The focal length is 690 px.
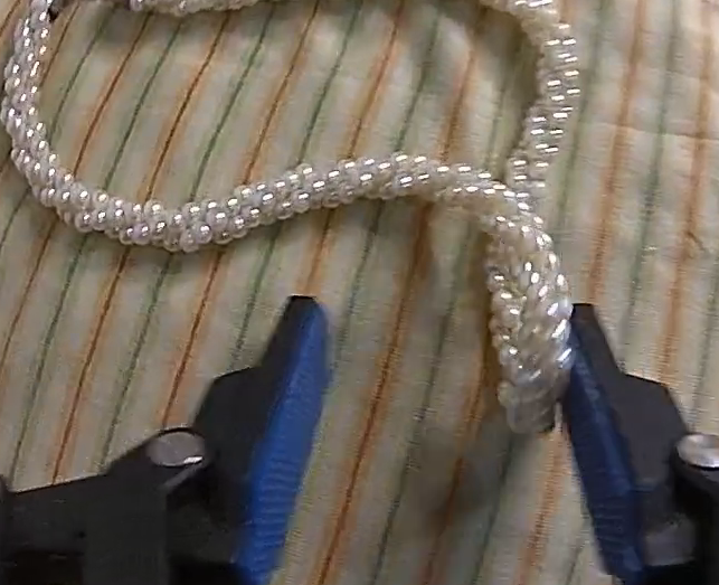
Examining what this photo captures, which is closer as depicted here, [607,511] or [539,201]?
[607,511]

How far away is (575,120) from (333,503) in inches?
3.67

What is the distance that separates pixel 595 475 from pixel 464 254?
2.32 inches

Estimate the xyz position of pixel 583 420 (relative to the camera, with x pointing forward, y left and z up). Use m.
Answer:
(0.094, -0.031, -0.019)

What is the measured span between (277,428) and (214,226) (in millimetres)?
54

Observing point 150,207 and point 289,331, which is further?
point 150,207

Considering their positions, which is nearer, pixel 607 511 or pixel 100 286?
pixel 607 511

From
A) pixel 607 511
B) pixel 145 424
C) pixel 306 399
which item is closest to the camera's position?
pixel 607 511

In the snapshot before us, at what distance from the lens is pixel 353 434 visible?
0.424 feet

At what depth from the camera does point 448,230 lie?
0.444 ft

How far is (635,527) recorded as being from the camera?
71mm

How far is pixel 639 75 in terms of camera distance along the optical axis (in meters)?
0.140

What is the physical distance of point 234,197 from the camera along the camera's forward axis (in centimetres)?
13.3

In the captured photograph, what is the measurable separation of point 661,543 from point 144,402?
0.314 feet

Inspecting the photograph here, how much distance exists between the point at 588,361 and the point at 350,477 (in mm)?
52

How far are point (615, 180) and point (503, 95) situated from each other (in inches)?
1.18

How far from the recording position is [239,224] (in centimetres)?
13.2

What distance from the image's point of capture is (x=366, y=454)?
0.129m

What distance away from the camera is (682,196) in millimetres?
136

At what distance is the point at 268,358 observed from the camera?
4.13 inches

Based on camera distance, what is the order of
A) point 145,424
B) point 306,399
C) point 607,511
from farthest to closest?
point 145,424, point 306,399, point 607,511

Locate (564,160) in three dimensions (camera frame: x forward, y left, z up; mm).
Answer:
(138, -43, 27)

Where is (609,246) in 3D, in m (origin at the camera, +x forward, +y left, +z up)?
(0.135, -0.051, 0.008)
